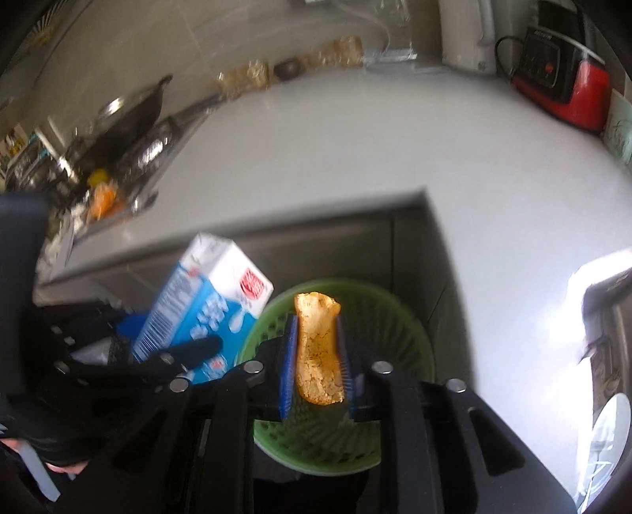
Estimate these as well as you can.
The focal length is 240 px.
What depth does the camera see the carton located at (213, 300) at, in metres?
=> Close to 0.143 m.
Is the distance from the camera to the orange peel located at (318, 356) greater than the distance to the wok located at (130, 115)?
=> Nope.
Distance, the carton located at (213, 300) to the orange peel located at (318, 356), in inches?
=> It's about 3.0 in.
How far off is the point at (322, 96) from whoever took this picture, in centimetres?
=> The point at (322, 96) sits about 38.6 cm away.
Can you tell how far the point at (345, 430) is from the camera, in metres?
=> 0.376 m.
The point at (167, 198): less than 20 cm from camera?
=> Nope.
